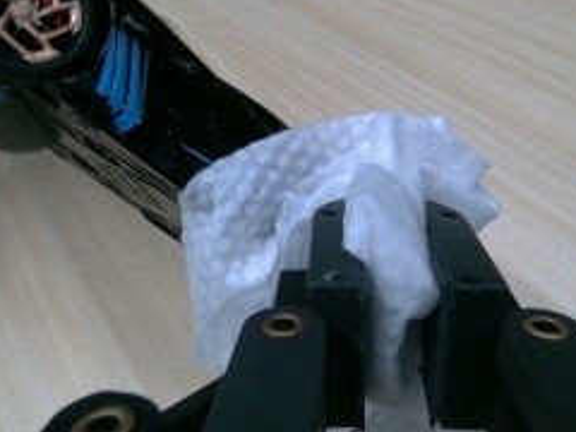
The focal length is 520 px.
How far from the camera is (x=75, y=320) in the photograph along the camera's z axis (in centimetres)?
19.5

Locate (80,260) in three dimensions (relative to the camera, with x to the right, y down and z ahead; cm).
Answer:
(-8.1, 1.7, 21.2)

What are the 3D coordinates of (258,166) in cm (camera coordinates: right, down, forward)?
(-0.6, -1.0, 10.6)

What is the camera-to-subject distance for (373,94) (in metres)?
0.24

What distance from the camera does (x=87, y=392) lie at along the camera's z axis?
0.18 meters

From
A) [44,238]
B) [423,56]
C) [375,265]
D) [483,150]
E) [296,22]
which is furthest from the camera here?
[296,22]

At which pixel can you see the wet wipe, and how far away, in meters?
[390, 236], 0.082 meters

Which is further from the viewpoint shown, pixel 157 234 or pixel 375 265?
pixel 157 234

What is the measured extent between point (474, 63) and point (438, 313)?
19.2 centimetres

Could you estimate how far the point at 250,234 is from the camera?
10.2 centimetres

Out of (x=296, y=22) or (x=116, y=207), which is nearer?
(x=116, y=207)

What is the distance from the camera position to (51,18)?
0.11m

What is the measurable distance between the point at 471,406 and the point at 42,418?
149 millimetres

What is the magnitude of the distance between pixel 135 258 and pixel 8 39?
0.11 m

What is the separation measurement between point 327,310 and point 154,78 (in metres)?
0.07

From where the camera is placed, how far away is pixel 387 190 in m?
0.09

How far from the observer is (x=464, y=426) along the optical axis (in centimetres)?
7.6

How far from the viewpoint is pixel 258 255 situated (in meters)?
0.10
